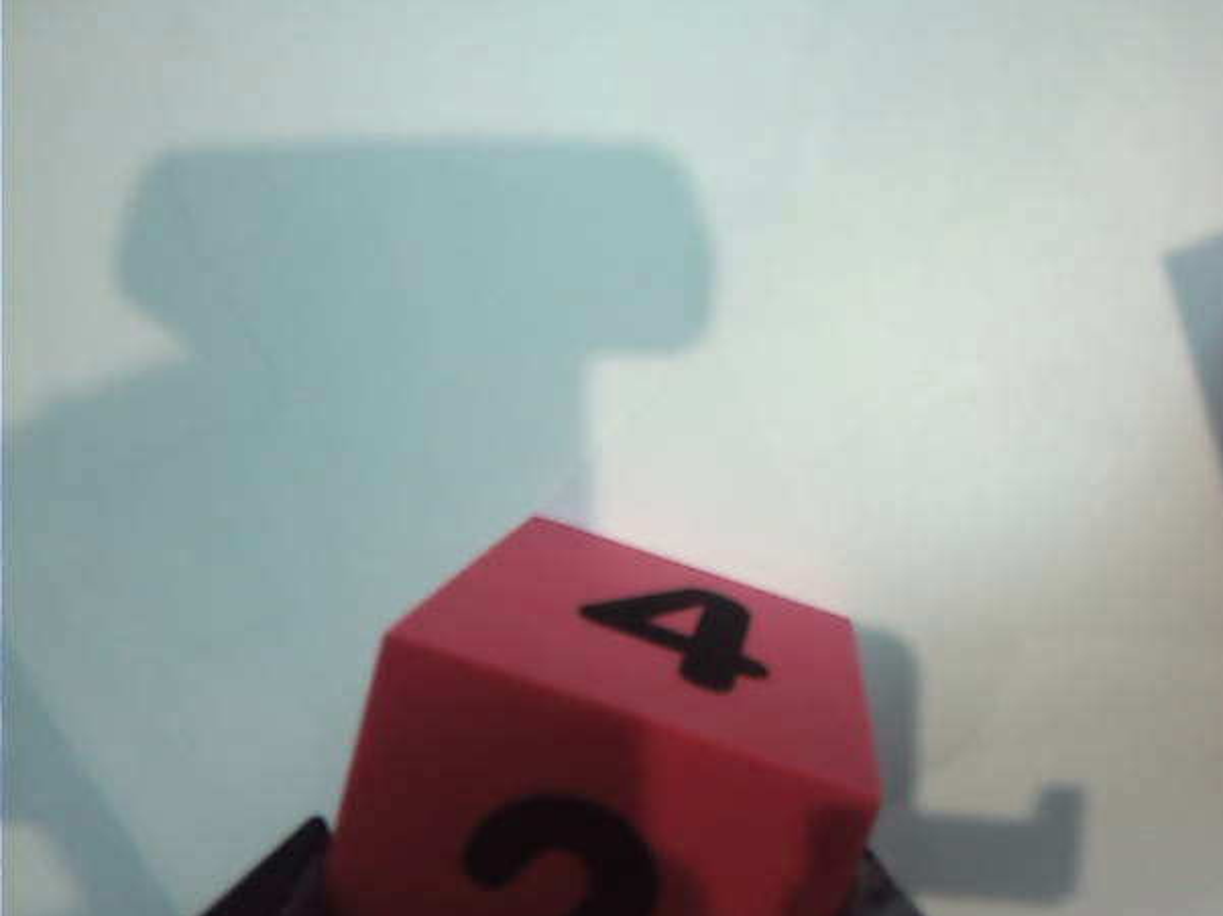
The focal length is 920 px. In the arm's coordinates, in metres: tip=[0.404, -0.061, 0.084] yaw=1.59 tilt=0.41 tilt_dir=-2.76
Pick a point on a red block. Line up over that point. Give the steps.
Red block: pixel (617, 770)
Going straight down, the gripper lands at: (578, 857)
Error right in the picture ≈ 0.005 m
Error up in the picture ≈ 0.011 m
Picture right, in the arm's axes = (cos(yaw), sin(yaw)) = (cos(1.59), sin(1.59)) = (-0.019, 1.000)
Picture up, in the arm's axes = (-sin(yaw), cos(yaw)) = (-1.000, -0.019)
Move = error right × picture right + error up × picture up = 0.005 × (-0.019, 1.000) + 0.011 × (-1.000, -0.019) = (-0.011, 0.005) m
New position = tip + move = (0.404, -0.061) + (-0.011, 0.005) = (0.393, -0.056) m
Length of the move = √((-0.011)² + 0.005²) = 0.012 m
Lined up before the move (within 0.02 m)? 0.012 < 0.02, so yes
